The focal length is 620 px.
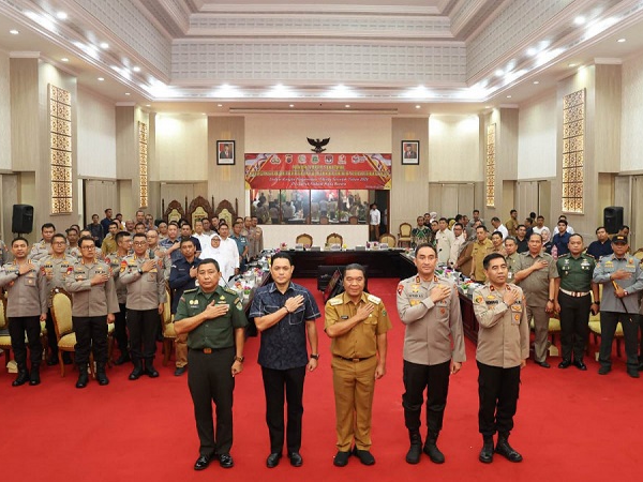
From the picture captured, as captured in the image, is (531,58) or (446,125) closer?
(531,58)

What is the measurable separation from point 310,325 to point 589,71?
10258mm

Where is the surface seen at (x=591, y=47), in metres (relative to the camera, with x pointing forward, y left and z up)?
(10.90, -4.83, 3.47)

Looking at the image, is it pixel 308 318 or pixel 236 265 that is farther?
pixel 236 265

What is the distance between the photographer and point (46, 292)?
6.68 meters

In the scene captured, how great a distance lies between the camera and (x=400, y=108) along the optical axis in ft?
59.7

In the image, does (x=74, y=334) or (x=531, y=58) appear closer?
(x=74, y=334)

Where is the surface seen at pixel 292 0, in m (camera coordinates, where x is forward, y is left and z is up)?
(14.99, 0.71, 5.85)

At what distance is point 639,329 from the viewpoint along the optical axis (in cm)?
703

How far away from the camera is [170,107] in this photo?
17.9 meters

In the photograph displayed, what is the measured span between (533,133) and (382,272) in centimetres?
590

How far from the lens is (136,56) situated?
13.0 m

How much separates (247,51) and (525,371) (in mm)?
11892

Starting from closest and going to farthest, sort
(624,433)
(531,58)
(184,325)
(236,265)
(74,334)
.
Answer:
(184,325) < (624,433) < (74,334) < (236,265) < (531,58)

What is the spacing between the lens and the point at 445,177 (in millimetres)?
20495

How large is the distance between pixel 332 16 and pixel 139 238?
10601mm

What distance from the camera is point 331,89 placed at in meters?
16.6

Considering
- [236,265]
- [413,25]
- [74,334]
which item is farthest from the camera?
[413,25]

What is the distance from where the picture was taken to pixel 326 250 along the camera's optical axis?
14.9 m

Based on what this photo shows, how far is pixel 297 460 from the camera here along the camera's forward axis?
4492mm

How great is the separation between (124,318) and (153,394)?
1549 mm

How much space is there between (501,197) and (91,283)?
14.1 m

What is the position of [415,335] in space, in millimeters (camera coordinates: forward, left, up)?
(4454, -682, -689)
